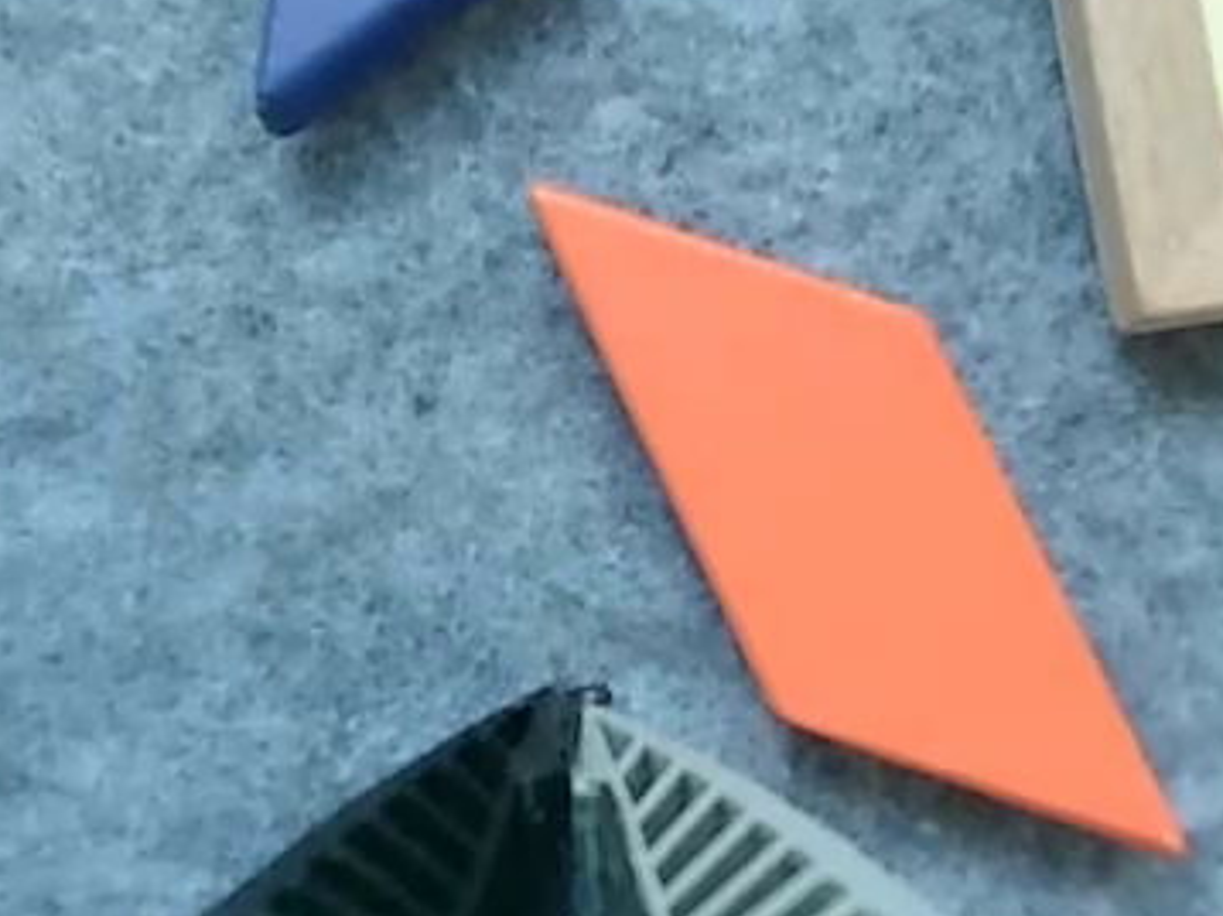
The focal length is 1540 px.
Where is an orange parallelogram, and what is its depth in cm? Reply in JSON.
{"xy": [859, 510], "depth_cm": 12.3}
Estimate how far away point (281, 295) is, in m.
0.134
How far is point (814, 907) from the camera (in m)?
0.097
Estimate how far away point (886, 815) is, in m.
0.131
